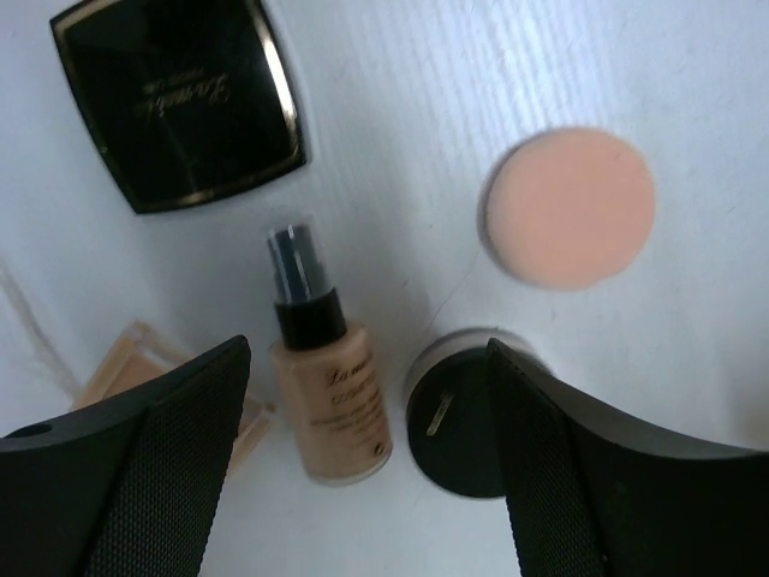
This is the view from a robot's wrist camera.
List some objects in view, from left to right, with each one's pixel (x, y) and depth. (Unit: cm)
1. black compact case: [184, 102], 14.4 cm
2. foundation bottle: [323, 362], 15.7 cm
3. round jar with black lid: [451, 433], 17.3 cm
4. round beige makeup sponge: [571, 208], 16.8 cm

